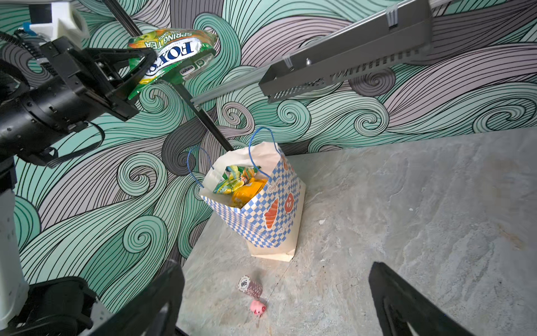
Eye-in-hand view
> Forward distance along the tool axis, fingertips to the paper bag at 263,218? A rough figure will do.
approximately 12 inches
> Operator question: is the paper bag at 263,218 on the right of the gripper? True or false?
false
